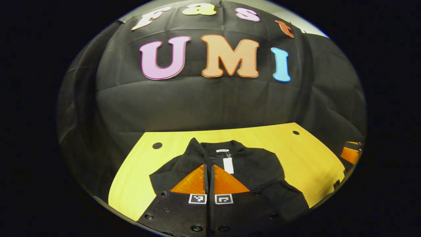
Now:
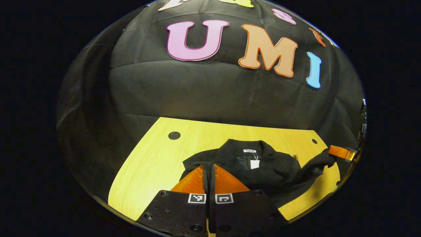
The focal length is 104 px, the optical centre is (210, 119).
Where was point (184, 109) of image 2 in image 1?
[164, 122]
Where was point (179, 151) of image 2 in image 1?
[161, 157]
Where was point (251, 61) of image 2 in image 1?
[213, 70]
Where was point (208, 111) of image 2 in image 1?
[185, 121]
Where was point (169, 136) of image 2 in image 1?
[153, 146]
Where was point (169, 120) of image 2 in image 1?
[152, 134]
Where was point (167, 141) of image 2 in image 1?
[151, 151]
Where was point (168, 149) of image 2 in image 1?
[152, 157]
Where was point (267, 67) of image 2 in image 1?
[230, 73]
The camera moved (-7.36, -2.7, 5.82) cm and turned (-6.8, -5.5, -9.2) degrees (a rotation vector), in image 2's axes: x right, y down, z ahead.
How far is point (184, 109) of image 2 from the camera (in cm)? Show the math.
Same point in image 1: (164, 122)
Lens distortion: small
With the camera's turn undone = (164, 122) rotated by (6.8, 5.5, 9.2) degrees = (176, 103)
Parallax in x = 176 - 184 = -8 px, too small to triangulate
Depth by eye ~ 52.9 cm
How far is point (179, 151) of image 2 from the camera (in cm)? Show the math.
Same point in image 1: (161, 157)
Lens distortion: too large to triangulate
Depth by eye ~ 35.0 cm
